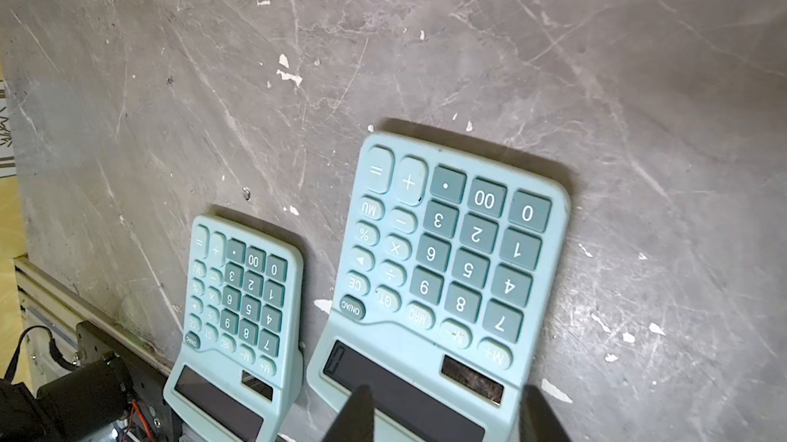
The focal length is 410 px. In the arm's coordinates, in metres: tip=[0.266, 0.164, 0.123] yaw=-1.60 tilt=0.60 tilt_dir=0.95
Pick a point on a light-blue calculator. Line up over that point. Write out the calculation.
Light-blue calculator: at (456, 224)
Spot straight below the gripper: (553, 264)
Gap right in the image ≈ -0.049 m
Gap up in the image ≈ 0.011 m
Image right, in the arm's axes = (cos(yaw), sin(yaw)) = (cos(-1.60), sin(-1.60)) = (-0.029, -1.000)
Image up, in the arm's axes = (-sin(yaw), cos(yaw)) = (1.000, -0.029)
Move = gap right · image right + gap up · image up = -0.049 · (-0.029, -1.000) + 0.011 · (1.000, -0.029) = (0.012, 0.049) m
New position = tip + move = (0.266, 0.164) + (0.012, 0.049) = (0.278, 0.213) m
Length of the move = √(0.012² + 0.049²) = 0.050 m
Lined up already (within 0.02 m)? 0.050 ≥ 0.02, so no
